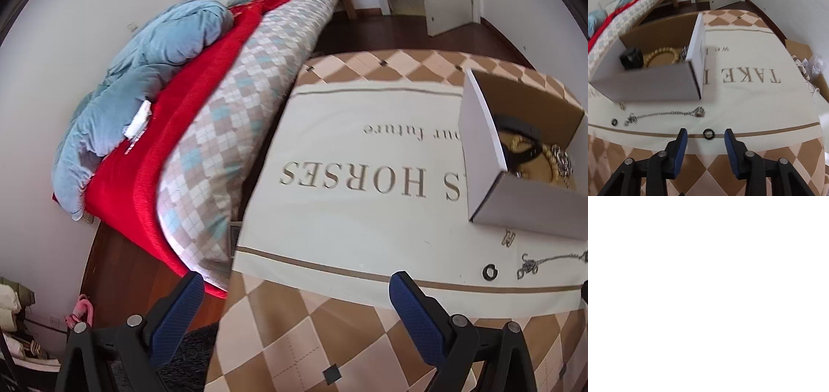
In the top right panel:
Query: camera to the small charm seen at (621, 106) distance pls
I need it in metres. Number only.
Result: 0.165
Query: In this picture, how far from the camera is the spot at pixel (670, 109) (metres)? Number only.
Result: 0.155
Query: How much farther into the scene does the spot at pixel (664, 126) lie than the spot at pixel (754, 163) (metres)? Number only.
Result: 0.081
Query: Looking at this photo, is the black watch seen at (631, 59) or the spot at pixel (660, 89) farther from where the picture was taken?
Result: black watch seen at (631, 59)
